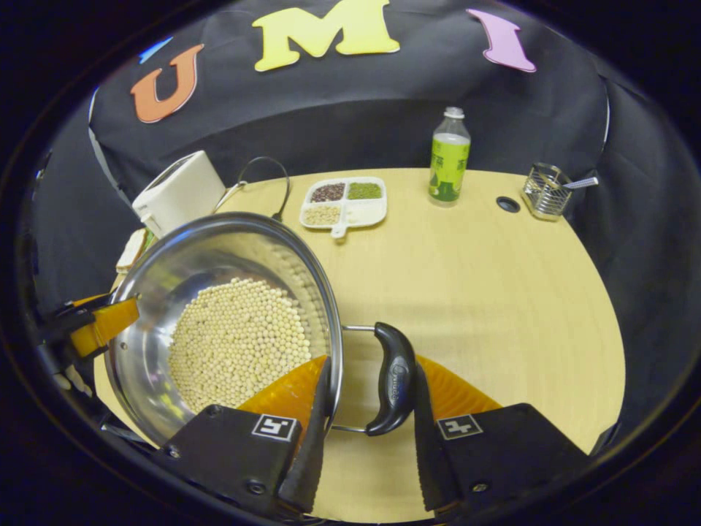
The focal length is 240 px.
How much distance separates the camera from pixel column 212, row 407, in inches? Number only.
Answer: 2.6
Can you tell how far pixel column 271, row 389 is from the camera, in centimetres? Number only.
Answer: 9.7
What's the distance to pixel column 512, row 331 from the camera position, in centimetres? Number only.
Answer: 25.1
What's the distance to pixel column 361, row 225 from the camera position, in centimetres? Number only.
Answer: 39.4
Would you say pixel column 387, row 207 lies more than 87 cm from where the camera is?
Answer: no
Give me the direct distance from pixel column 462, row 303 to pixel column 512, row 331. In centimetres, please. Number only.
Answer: 8.8
